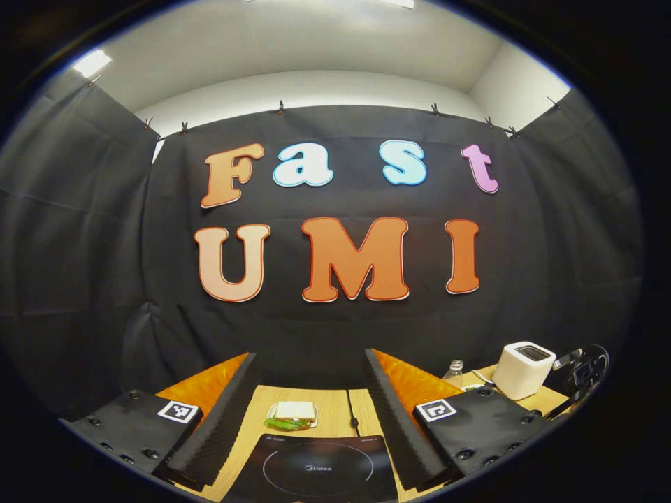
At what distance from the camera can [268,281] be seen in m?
0.656

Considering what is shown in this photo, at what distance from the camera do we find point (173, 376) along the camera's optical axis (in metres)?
0.554

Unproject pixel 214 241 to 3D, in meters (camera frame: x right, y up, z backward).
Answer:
(-0.412, 0.041, -0.678)

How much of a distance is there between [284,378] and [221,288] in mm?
416

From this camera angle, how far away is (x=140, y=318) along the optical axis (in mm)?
521

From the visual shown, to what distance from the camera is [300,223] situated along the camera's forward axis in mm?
680

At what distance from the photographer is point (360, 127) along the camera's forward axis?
2.519 feet

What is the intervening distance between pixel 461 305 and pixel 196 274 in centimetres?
92.3

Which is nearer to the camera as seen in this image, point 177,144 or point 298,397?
point 298,397

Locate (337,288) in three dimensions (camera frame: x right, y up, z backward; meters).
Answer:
(0.009, -0.123, -0.647)

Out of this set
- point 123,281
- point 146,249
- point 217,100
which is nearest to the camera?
point 123,281

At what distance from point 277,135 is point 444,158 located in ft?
2.231

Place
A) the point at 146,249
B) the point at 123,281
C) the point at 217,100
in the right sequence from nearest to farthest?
the point at 123,281 < the point at 146,249 < the point at 217,100

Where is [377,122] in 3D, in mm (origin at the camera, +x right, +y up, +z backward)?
(200, 614, -776)

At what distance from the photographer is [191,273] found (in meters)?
0.667

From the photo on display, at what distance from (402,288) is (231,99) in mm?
2022

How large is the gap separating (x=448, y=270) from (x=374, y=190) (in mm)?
379

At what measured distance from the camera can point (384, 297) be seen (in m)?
0.636

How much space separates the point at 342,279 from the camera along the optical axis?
2.116 feet

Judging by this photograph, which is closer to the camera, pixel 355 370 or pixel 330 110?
pixel 355 370

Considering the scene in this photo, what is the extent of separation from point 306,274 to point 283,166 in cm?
44.1

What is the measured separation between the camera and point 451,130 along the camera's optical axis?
2.552 feet

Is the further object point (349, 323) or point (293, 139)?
point (293, 139)
